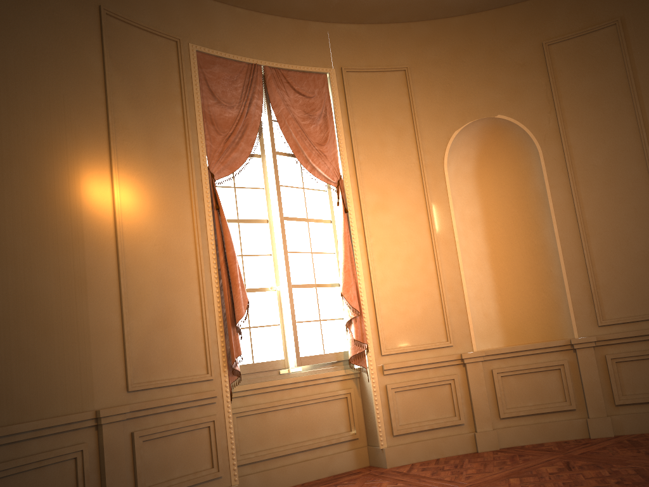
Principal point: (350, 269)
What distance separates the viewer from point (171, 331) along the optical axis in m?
4.10

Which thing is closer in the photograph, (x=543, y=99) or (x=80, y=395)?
(x=80, y=395)

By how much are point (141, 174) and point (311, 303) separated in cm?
182

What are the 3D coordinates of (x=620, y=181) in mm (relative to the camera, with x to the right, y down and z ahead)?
(2490, -810, 5189)

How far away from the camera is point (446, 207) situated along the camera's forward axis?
545 cm

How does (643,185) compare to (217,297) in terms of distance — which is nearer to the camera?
(217,297)

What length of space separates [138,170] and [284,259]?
1.43m

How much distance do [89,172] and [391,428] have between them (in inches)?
126

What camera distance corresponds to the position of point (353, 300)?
501cm

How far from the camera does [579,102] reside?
5.38m

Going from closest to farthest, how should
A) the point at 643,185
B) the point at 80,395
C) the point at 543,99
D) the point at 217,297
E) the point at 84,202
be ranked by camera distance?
the point at 80,395, the point at 84,202, the point at 217,297, the point at 643,185, the point at 543,99

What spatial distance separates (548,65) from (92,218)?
4374mm

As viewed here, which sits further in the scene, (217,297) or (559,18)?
(559,18)

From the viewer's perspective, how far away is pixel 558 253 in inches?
210

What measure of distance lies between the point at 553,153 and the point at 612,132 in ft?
1.78

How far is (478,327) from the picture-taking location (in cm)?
558

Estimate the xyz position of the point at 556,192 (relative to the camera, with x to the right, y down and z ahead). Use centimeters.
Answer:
(196, -74, 537)

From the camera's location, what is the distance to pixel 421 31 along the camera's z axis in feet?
18.8

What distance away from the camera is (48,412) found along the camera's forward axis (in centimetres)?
324

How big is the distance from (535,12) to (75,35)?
4223 mm

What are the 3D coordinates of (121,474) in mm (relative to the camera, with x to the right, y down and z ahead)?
(-1440, 1289, 3533)

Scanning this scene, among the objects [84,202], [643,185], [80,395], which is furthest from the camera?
[643,185]

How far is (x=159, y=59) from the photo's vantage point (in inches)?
177
